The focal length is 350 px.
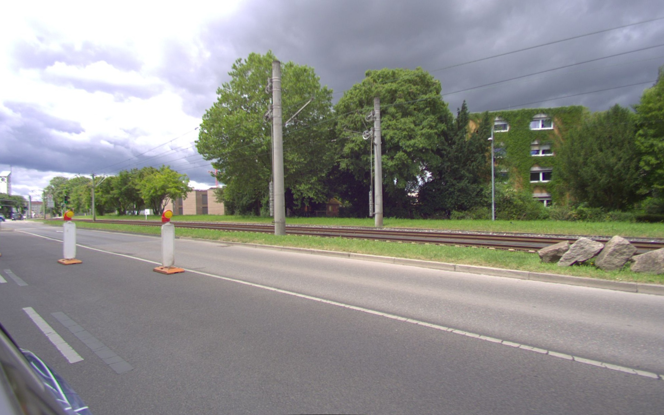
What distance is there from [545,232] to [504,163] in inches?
874

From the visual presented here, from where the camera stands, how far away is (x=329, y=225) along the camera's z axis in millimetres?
24729

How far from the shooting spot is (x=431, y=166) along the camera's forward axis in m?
30.6

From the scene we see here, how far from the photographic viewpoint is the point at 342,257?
403 inches

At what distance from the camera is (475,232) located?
17.5 meters

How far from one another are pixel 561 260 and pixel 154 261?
10303mm

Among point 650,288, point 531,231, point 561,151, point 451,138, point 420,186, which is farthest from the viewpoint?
point 420,186

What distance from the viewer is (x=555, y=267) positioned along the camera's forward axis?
23.0 feet

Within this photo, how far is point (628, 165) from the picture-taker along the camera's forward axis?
23.4 meters

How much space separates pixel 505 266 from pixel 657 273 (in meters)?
2.41

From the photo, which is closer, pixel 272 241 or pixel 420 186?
pixel 272 241

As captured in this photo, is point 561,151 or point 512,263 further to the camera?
point 561,151

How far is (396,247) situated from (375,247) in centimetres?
63

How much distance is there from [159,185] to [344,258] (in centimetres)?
4823

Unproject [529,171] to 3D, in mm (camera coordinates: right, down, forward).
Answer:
(20638, -3486, 35098)

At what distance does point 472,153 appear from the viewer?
101ft

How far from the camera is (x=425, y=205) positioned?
33086 mm

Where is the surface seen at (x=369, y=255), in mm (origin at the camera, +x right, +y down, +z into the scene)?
(1193, 1334, 9629)

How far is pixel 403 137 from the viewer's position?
29226 millimetres

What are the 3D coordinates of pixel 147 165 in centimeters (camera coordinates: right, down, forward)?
(-2665, -584, 5117)

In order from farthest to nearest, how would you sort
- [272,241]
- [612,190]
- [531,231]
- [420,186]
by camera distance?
[420,186] → [612,190] → [531,231] → [272,241]

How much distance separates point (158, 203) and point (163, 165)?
6.49 meters

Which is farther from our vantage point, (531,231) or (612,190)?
(612,190)
